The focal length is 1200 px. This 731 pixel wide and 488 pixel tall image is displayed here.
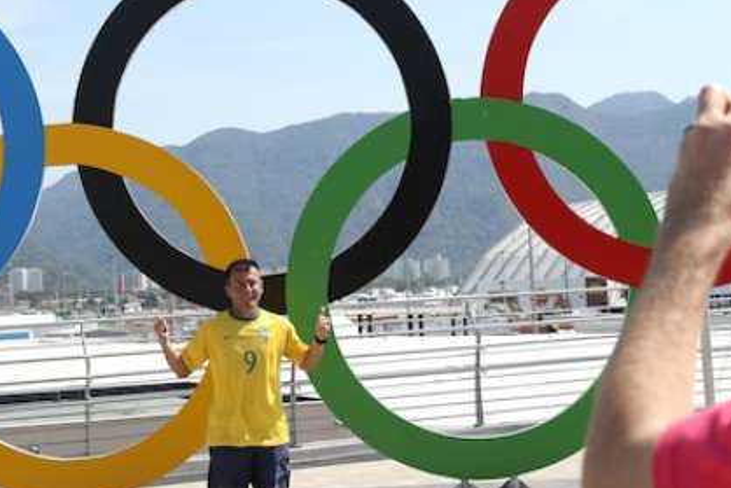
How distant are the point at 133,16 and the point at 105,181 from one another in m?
1.07

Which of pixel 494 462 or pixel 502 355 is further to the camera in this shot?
pixel 502 355

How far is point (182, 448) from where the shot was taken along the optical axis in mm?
7469

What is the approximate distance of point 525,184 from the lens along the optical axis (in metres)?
7.91

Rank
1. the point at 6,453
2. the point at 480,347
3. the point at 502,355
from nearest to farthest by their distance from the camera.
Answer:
the point at 6,453, the point at 480,347, the point at 502,355

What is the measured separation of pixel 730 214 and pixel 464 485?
6939mm

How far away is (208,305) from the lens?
24.7 ft

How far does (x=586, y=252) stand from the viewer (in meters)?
7.82

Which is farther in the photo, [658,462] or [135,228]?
[135,228]

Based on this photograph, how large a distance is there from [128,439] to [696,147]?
35.5 ft

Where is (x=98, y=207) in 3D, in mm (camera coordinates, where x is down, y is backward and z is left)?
(-238, -7662, 1729)

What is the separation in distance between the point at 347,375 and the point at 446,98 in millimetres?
1888

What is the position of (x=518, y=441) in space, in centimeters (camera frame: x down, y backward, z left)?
(125, -774, -97)

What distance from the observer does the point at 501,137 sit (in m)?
7.82

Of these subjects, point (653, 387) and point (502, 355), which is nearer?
point (653, 387)

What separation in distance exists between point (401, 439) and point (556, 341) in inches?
81.2

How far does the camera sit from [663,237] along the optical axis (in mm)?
1168

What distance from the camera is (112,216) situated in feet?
25.1

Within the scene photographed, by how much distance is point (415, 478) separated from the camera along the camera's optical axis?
982cm

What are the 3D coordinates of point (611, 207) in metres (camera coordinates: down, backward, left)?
(-0.24, -7.79, -1.56)

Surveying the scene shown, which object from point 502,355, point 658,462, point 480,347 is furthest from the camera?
point 502,355

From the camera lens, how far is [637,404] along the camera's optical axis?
1118 mm

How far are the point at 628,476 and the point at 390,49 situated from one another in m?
6.86
